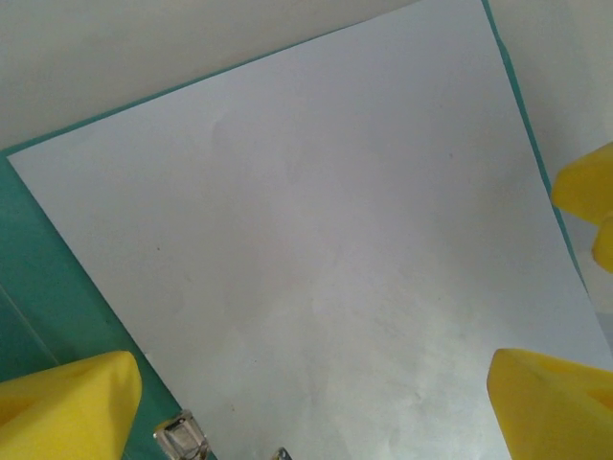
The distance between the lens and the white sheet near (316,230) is 13.0 cm.
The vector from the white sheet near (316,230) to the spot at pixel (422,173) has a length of 5.9 cm.
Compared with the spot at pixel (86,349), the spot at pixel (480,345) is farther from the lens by 8.0 cm.
